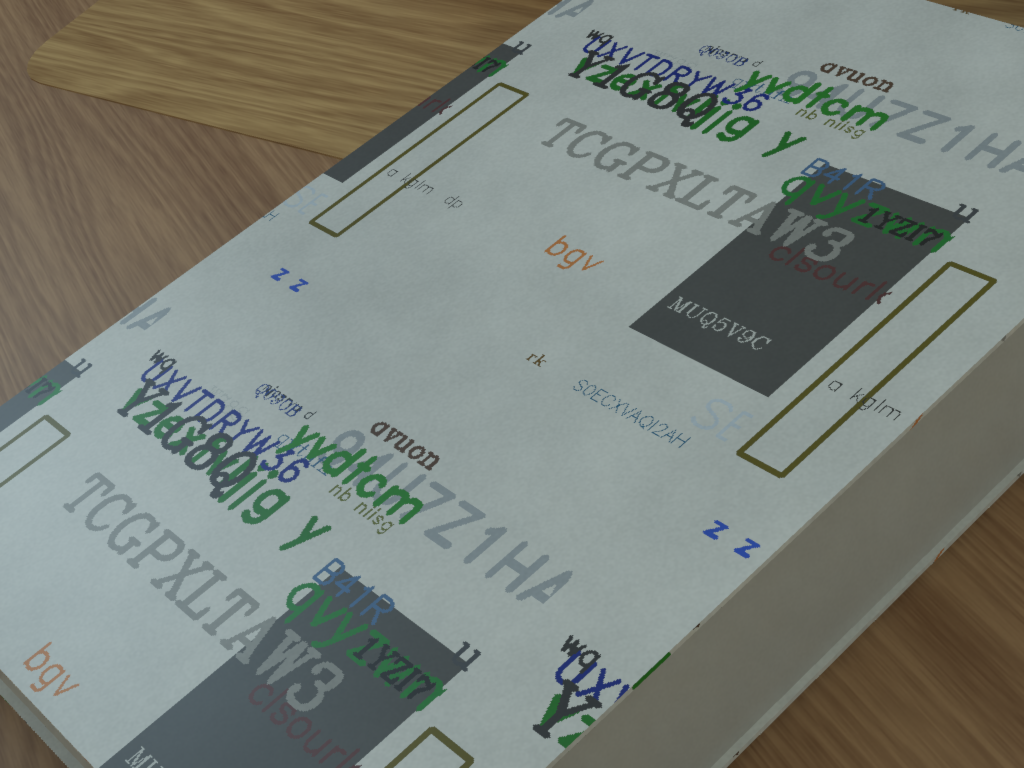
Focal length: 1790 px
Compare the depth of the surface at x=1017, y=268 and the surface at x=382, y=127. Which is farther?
surface at x=382, y=127

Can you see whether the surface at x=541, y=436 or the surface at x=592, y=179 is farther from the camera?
surface at x=592, y=179

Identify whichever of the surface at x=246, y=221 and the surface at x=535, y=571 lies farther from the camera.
surface at x=246, y=221

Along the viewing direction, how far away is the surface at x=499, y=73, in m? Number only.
0.40

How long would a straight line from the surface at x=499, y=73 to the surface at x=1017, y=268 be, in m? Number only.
0.14

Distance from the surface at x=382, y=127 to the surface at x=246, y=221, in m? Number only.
0.04

